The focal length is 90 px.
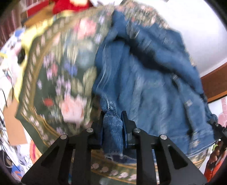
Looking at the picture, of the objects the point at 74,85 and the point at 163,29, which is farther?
the point at 163,29

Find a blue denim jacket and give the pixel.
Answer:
[148, 92]

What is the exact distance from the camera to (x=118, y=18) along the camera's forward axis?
0.569 feet

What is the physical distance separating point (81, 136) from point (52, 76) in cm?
11.3

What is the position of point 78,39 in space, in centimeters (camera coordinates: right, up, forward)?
(-6.5, 9.6, 12.9)

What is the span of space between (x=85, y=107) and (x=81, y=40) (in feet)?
0.40

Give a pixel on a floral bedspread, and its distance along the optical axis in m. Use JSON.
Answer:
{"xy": [63, 71], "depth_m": 0.126}

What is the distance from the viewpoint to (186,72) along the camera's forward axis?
0.21 meters

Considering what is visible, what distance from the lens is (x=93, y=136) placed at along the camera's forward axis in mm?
72

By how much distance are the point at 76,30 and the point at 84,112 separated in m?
0.16

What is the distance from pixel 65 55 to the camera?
0.400 feet

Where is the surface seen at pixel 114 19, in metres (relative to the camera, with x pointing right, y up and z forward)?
(0.002, 0.186, 0.170)

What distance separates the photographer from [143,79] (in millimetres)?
179

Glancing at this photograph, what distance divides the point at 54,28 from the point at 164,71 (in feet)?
0.94

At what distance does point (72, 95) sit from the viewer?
0.452 feet

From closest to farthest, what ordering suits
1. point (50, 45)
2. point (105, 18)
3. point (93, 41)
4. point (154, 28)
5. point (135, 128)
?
point (135, 128), point (50, 45), point (93, 41), point (105, 18), point (154, 28)

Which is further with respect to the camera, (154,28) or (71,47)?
(154,28)

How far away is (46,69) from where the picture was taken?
114mm

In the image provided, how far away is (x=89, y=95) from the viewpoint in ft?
0.48
